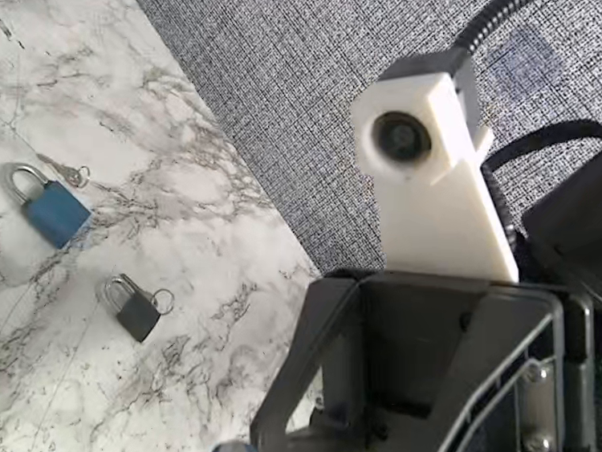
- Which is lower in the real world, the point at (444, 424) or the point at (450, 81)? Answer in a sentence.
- The point at (444, 424) is lower.
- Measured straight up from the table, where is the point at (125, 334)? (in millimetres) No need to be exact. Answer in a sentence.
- It's 0 mm up.
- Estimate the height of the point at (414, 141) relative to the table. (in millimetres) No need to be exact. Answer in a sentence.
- It's 272 mm up.
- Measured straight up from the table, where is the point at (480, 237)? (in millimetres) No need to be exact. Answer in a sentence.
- Its height is 269 mm.
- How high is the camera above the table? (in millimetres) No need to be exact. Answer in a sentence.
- The camera is at 306 mm.
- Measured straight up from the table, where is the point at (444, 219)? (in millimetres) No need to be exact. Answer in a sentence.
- Its height is 262 mm.
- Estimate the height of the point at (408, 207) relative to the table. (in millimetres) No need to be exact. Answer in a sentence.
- It's 254 mm up.
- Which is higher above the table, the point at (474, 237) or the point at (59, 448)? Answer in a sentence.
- The point at (474, 237) is higher.
